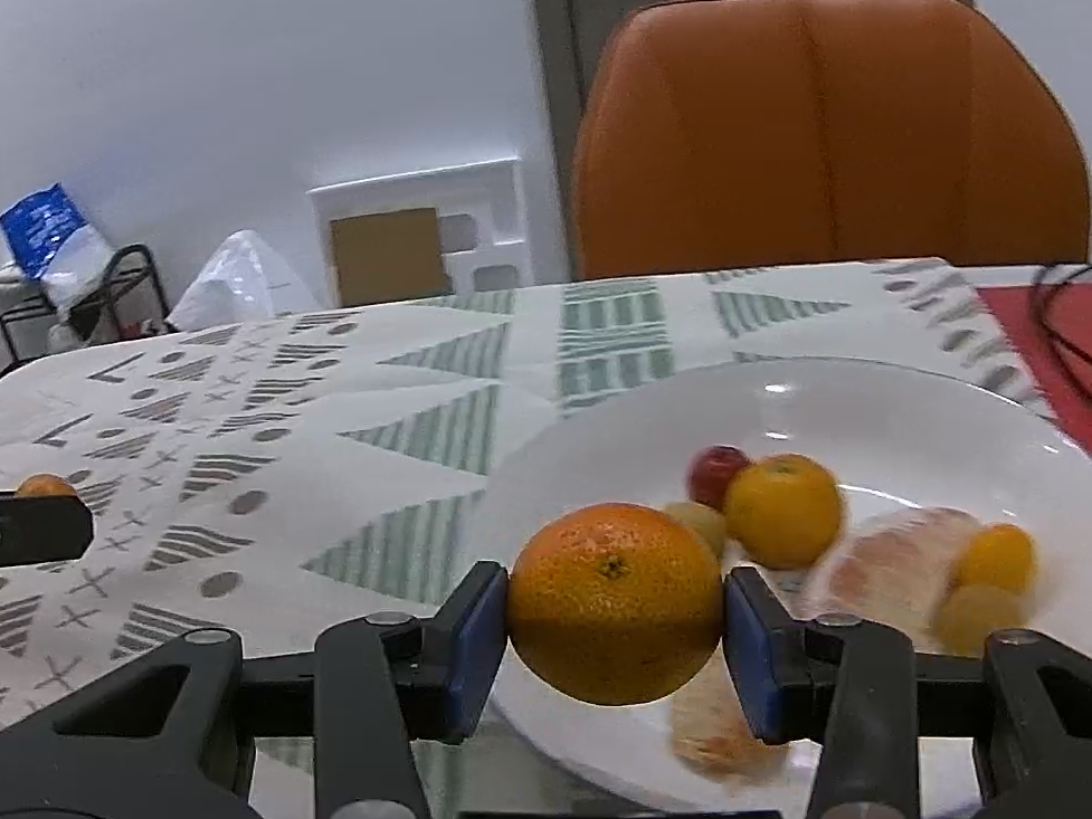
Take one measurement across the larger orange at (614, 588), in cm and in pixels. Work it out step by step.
True size ≈ 3.2 cm
Edges: (614, 503), (614, 705)
Apparent size = 705 − 503 = 202 px
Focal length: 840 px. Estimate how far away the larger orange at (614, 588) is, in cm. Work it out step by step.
Depth = focal length × true size ÷ apparent size = 840 × 3.2 ÷ 202 = 13.3 cm
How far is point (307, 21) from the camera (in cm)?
151.0
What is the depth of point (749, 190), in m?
0.710
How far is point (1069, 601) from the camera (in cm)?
21.0
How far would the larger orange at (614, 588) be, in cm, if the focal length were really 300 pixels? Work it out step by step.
Depth = focal length × true size ÷ apparent size = 300 × 3.2 ÷ 202 = 4.8 cm
